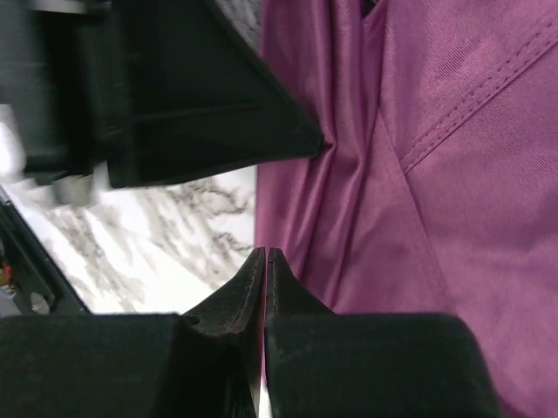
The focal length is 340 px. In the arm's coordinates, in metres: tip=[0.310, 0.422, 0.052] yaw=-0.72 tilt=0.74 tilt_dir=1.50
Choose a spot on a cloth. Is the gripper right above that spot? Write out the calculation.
Cloth: pixel (423, 211)
Spot straight below the gripper: (295, 235)
Offset right in the picture: about 0.057 m
Offset up in the picture: about 0.018 m
Picture right, in the arm's axes = (cos(yaw), sin(yaw)) = (cos(-0.72), sin(-0.72)) = (0.752, -0.659)
Picture up, in the arm's axes = (-sin(yaw), cos(yaw)) = (0.659, 0.752)
Move = offset right * picture right + offset up * picture up = 0.057 * (0.752, -0.659) + 0.018 * (0.659, 0.752) = (0.055, -0.024) m
Target = tip + move = (0.310, 0.422) + (0.055, -0.024) = (0.365, 0.398) m
Distance to move = sqrt(0.055^2 + (-0.024)^2) = 0.060 m
Lined up (within 0.02 m)? 0.060 >= 0.02, so no
